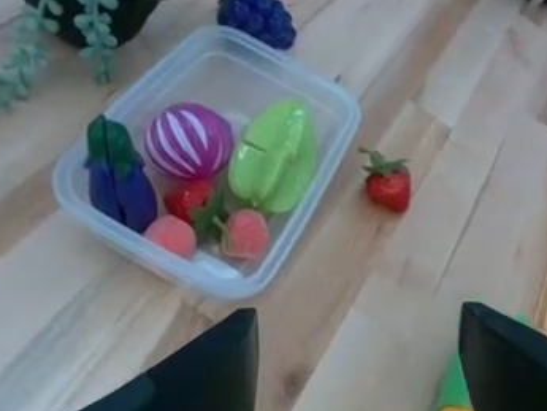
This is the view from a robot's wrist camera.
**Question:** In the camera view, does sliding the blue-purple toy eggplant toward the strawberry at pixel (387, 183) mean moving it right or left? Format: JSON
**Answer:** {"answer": "right"}

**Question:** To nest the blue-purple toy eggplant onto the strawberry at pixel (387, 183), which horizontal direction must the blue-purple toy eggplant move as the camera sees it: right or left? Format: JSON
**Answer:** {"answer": "right"}

